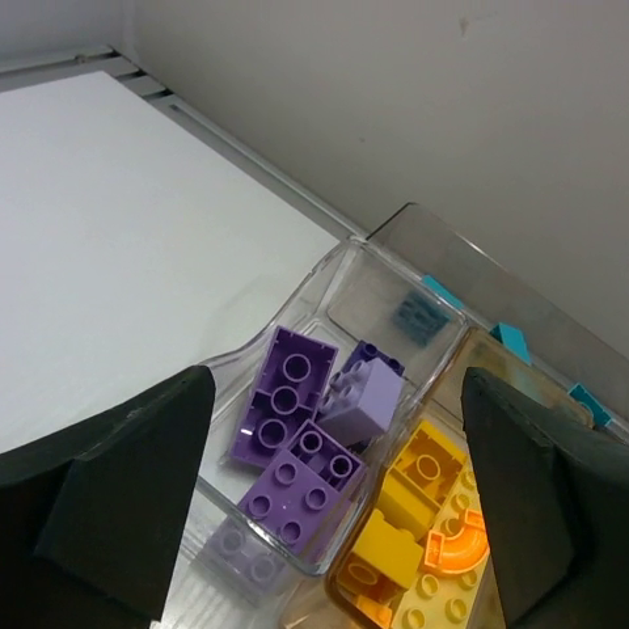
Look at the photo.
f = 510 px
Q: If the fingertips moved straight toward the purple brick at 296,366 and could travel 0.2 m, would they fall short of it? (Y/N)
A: N
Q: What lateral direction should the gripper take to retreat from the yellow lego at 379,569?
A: left
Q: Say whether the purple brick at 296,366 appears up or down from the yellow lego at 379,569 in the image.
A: up
